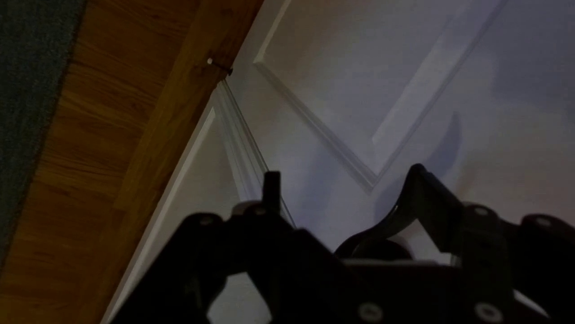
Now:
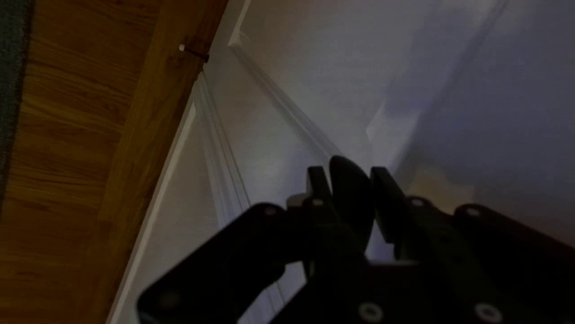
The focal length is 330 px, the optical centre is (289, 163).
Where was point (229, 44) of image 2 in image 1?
[254, 62]
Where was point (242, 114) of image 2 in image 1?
[265, 121]
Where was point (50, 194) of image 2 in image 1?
[74, 181]
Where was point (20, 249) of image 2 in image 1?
[39, 230]
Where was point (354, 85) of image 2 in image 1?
[363, 105]
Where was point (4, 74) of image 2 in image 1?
[49, 71]
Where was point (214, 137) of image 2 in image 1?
[237, 139]
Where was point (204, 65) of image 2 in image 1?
[227, 76]
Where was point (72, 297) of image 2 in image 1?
[79, 280]
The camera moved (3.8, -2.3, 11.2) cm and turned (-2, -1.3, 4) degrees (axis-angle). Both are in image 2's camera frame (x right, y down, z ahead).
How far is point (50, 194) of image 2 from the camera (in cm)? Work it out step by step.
Same point in image 1: (74, 181)
Lens distortion: small
Without the rotation = (74, 181) rotated by (2, 1.3, -4) degrees = (86, 184)
Disparity in x = 86 - 50 = 36 px
Pixels from centre = 86 - 289 = -203 px
Depth = (focal length * move right - pixels from centre * move ahead) / disparity = (330 * 3.8 - (-203) * 11.2) / 36 = (1254 - (-2273.6)) / 36 = 3527.6 / 36 = 98.0 cm
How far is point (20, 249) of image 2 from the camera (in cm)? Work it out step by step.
Same point in image 1: (39, 230)
Lens distortion: small
Without the rotation = (39, 230) rotated by (2, 1.3, -4) degrees = (57, 234)
Disparity in x = 57 - 20 = 37 px
Pixels from centre = 57 - 289 = -232 px
Depth = (focal length * move right - pixels from centre * move ahead) / disparity = (330 * 3.8 - (-232) * 11.2) / 37 = (1254 - (-2598.4)) / 37 = 3852.4 / 37 = 104.1 cm
